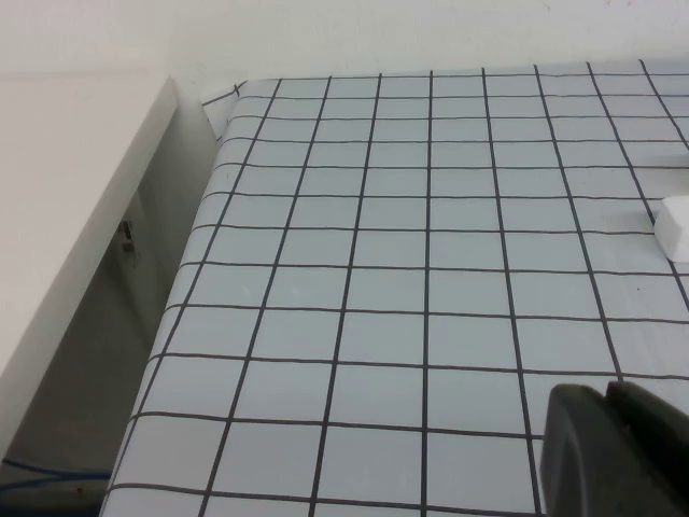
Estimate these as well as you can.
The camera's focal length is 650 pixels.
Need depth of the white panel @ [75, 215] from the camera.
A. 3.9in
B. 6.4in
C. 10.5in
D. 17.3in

D. 17.3in

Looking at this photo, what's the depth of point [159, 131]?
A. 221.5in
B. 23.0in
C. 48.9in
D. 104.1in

B. 23.0in

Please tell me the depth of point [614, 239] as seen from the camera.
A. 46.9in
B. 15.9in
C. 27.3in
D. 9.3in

B. 15.9in

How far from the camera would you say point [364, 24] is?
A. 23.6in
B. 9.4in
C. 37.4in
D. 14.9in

A. 23.6in

